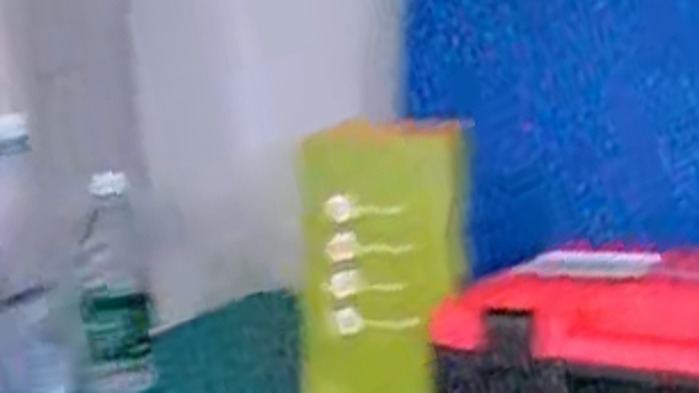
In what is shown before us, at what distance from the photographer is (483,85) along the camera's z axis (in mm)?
1051

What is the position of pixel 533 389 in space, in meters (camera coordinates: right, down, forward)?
(0.127, 0.134, 0.901)

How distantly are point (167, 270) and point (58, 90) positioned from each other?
0.990ft

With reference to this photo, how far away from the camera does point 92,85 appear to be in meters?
0.926

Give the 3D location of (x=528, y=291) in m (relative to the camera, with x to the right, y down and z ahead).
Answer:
(0.128, 0.067, 0.928)

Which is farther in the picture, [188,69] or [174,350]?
[174,350]

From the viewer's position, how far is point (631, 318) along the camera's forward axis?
888 mm

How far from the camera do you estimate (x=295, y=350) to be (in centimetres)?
100.9

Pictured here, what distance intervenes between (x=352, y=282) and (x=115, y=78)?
0.722ft

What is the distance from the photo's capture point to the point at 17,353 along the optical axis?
101.0 centimetres

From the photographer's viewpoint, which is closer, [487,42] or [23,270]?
[487,42]

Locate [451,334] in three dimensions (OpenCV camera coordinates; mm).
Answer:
(73, 99, 942)

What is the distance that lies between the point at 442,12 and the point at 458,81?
5.9 centimetres

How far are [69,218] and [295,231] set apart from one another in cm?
20.2

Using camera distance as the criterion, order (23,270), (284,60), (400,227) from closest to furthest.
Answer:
(400,227)
(284,60)
(23,270)

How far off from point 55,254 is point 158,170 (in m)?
0.138

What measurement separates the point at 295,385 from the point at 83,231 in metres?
0.242

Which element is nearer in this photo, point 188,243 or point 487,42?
point 487,42

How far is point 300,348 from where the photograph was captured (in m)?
1.006

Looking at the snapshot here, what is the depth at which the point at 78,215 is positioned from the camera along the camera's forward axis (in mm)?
1100

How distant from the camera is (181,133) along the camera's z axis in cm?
102.8

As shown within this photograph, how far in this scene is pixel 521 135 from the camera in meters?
1.088

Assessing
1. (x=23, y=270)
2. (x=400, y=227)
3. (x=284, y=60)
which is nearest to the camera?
(x=400, y=227)
